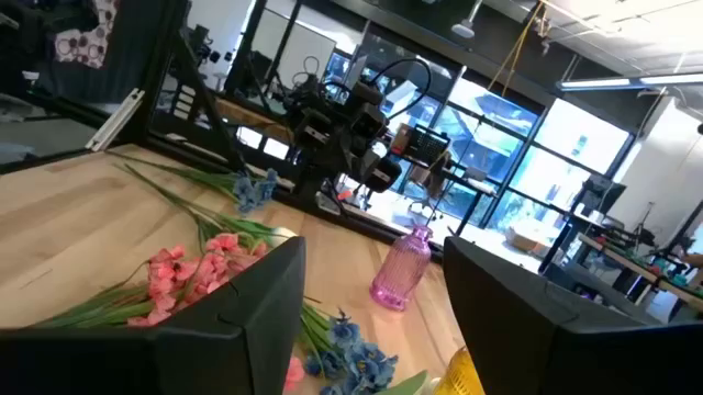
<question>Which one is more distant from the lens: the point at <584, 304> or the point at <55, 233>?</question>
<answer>point at <55, 233></answer>
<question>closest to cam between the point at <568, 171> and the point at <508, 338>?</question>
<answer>point at <508, 338></answer>
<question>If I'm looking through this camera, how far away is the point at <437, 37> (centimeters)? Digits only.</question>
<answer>426</answer>
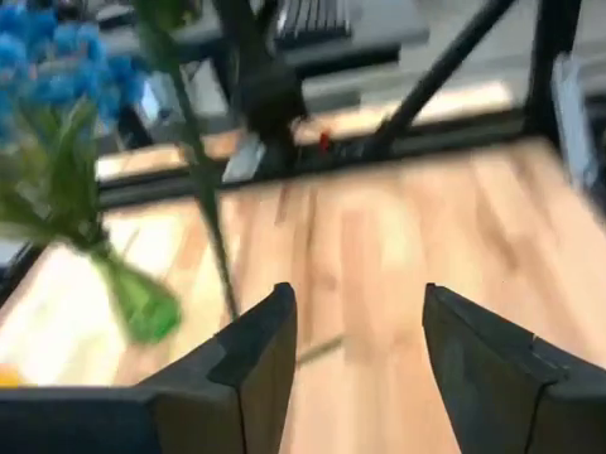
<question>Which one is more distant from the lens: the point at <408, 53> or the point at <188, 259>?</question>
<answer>point at <408, 53></answer>
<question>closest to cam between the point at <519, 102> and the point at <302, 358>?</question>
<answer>point at <302, 358></answer>
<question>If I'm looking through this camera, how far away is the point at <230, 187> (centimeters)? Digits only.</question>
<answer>62</answer>
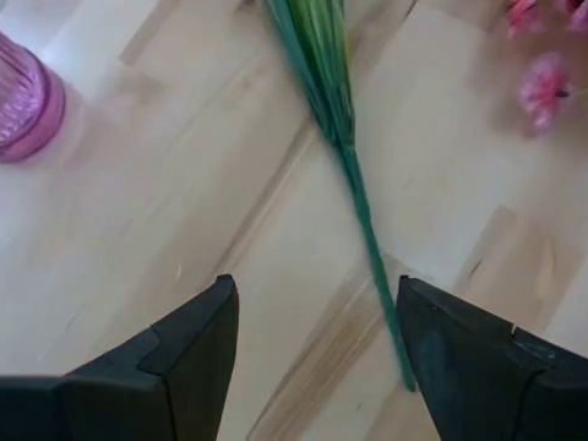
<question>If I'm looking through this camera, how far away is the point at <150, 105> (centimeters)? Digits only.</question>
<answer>22</answer>
